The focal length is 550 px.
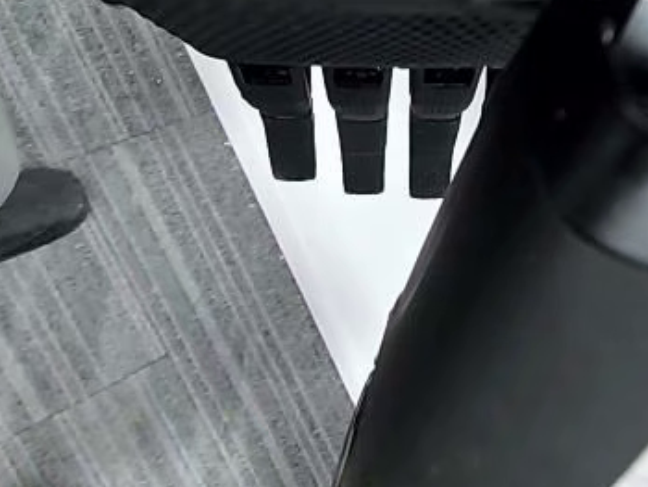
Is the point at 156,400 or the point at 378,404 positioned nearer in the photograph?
the point at 378,404

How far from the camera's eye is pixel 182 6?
6.6 centimetres

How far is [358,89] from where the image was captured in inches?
4.72

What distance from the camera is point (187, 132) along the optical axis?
0.599 meters

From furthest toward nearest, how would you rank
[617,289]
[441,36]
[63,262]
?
[63,262]
[441,36]
[617,289]

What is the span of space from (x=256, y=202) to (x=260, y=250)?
2.08 inches

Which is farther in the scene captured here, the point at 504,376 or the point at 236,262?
the point at 236,262

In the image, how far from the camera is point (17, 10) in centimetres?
55.6

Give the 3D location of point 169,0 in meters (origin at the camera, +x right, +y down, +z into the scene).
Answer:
(-0.017, -0.027, 0.063)

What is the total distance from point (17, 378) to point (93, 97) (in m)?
0.273

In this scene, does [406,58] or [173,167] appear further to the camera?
[173,167]

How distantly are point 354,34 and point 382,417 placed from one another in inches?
2.00

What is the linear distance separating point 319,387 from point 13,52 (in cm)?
44.9

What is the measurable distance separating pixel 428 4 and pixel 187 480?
2.010 feet

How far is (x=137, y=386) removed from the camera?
58.0cm

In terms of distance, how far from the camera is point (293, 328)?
627 millimetres

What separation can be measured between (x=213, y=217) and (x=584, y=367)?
57.5 centimetres

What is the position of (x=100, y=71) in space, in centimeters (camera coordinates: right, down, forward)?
(-21.5, -17.0, 57.6)

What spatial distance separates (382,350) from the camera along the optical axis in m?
0.062

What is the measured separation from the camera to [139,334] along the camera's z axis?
22.89 inches

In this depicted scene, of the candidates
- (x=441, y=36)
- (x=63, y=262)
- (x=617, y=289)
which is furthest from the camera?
(x=63, y=262)

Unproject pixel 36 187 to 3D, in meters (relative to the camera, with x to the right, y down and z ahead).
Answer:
(-0.257, -0.052, 0.544)

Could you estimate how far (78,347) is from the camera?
56.8cm
